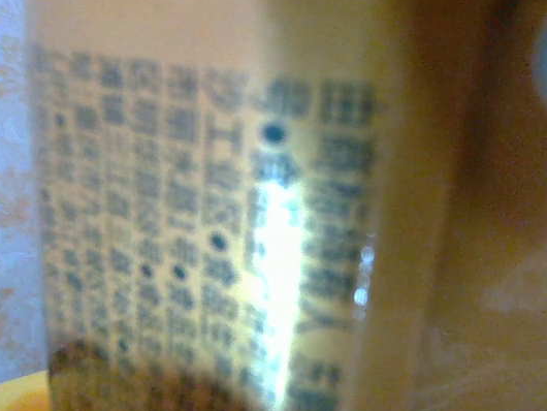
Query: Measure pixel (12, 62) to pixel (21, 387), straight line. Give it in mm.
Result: 293 mm
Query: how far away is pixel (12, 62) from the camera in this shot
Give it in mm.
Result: 289 mm
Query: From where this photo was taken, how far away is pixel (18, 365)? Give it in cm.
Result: 33.5 cm
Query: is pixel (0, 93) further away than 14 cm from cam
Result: yes
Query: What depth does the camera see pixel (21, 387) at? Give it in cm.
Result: 7.1 cm
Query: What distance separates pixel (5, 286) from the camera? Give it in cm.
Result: 31.5 cm
